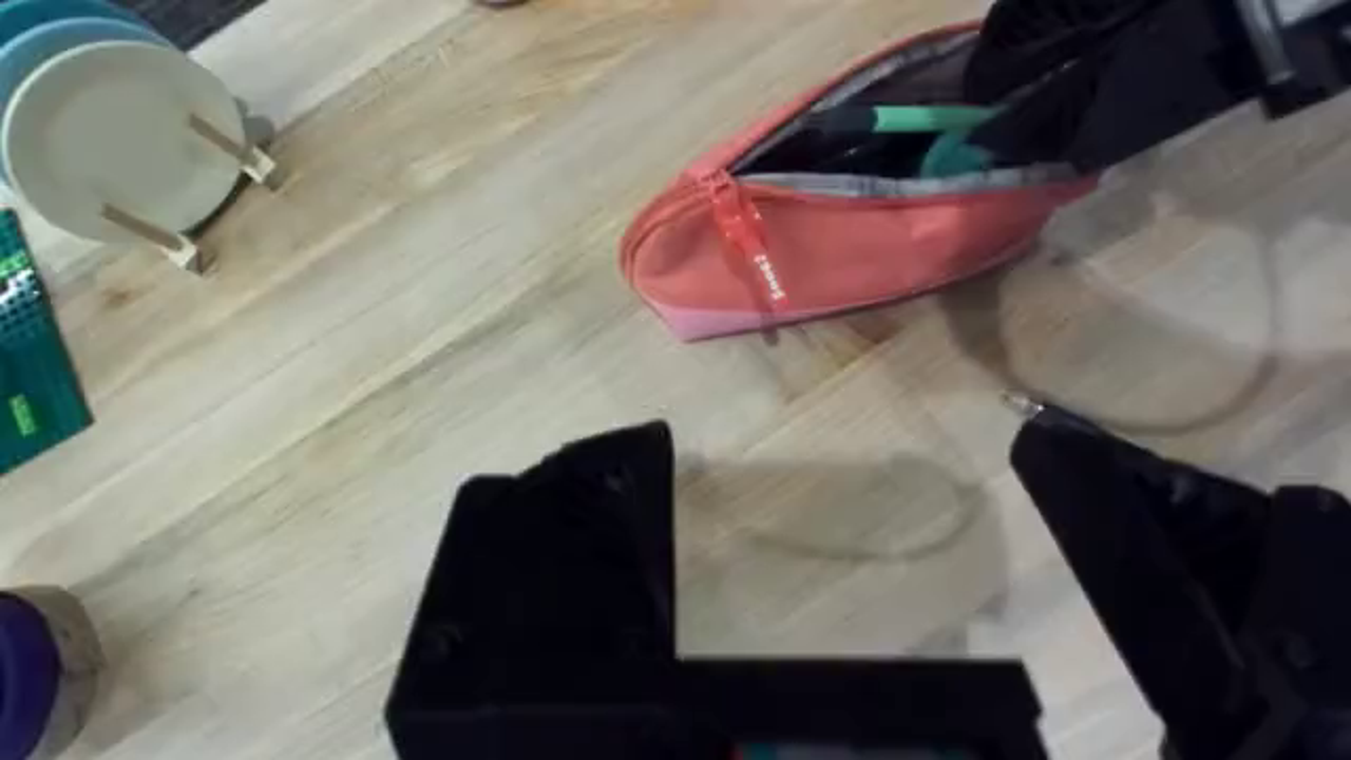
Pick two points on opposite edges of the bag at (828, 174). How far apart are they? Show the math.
True size ≈ 10.5 cm
Edge pixels: (789, 106), (900, 296)
Apparent size = √((900 − 789)² + (296 − 106)²) = 220 px
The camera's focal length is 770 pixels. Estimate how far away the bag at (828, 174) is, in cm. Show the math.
Depth = focal length × true size ÷ apparent size = 770 × 10.5 ÷ 220 = 36.8 cm
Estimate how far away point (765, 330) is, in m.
0.427
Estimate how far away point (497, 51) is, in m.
0.476
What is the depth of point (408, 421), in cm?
44.2
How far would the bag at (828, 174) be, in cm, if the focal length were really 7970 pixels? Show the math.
Depth = focal length × true size ÷ apparent size = 7970 × 10.5 ÷ 220 = 380.4 cm
